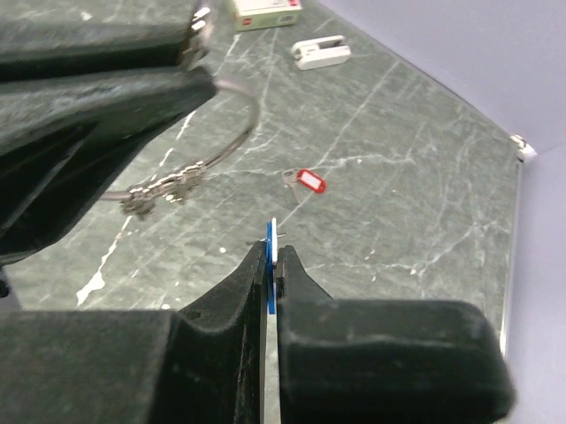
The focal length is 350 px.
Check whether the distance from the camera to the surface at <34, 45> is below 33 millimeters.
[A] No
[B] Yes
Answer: A
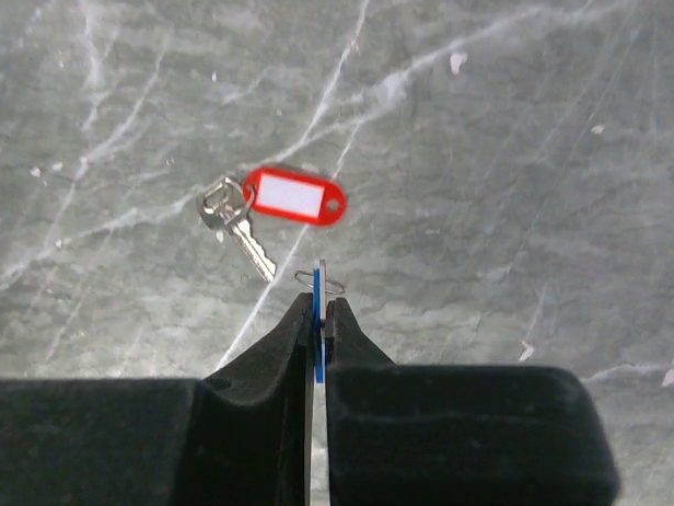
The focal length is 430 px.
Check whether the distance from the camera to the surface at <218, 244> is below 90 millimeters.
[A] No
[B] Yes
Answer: A
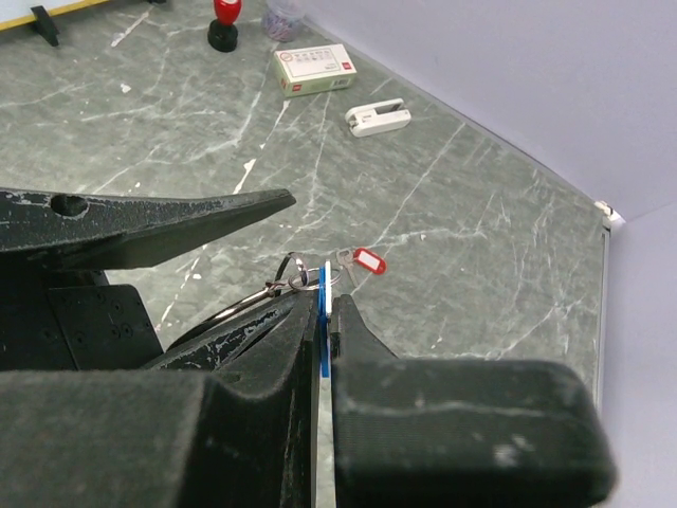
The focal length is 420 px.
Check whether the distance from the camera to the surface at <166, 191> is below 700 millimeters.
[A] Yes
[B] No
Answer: A
